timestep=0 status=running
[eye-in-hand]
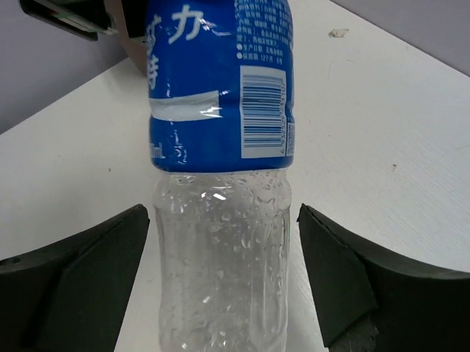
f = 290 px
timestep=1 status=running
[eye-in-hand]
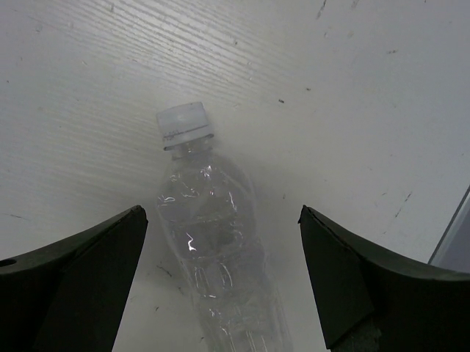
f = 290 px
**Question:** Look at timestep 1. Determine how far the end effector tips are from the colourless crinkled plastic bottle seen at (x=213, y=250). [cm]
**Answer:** 3.7

